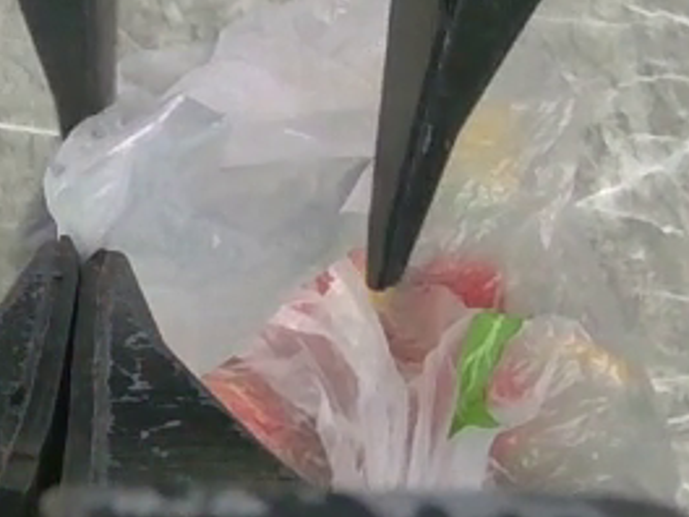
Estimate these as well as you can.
**Compute the depth of the surface at [533, 126] in camera coordinates.**
0.457 metres.

**depth of the surface at [585, 77]**
0.460 metres.

**What's the camera's distance to the surface at [30, 374]?**
0.097 metres.

**Can you tell me whether the surface at [551, 301] or the surface at [183, 424] is closer to the camera?**
The surface at [183, 424].

